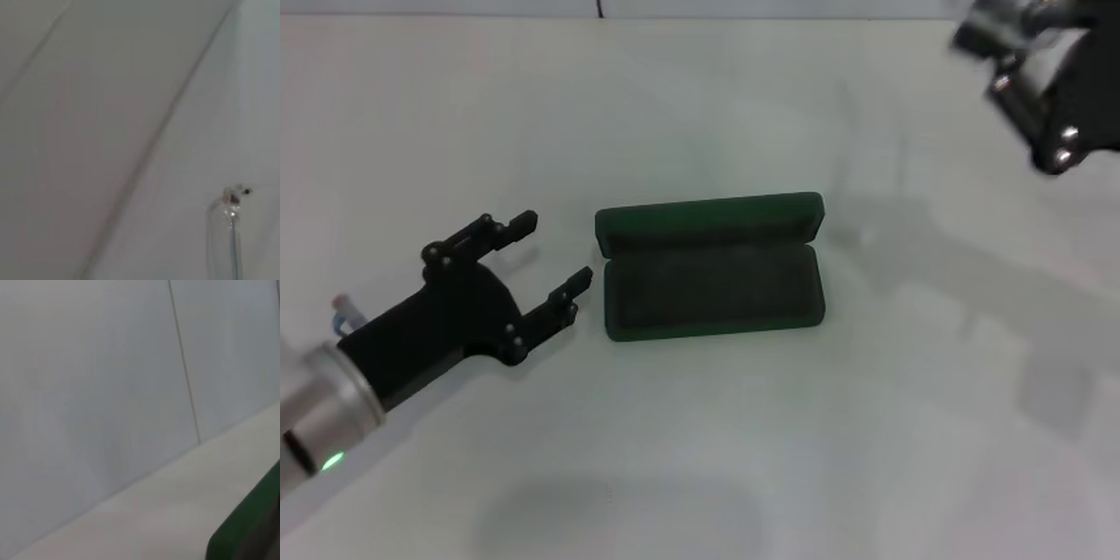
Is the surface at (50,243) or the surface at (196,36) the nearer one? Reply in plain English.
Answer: the surface at (50,243)
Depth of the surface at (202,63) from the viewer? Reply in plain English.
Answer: Looks like 1006 mm.
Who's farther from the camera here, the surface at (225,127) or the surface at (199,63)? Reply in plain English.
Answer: I think the surface at (199,63).
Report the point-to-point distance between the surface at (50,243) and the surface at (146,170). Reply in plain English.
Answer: About 295 mm apart.
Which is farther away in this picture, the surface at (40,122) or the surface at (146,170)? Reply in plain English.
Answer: The more distant is the surface at (146,170).
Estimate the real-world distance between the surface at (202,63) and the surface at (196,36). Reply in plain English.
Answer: ~82 mm
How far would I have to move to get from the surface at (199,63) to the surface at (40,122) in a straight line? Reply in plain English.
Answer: They're about 491 mm apart.
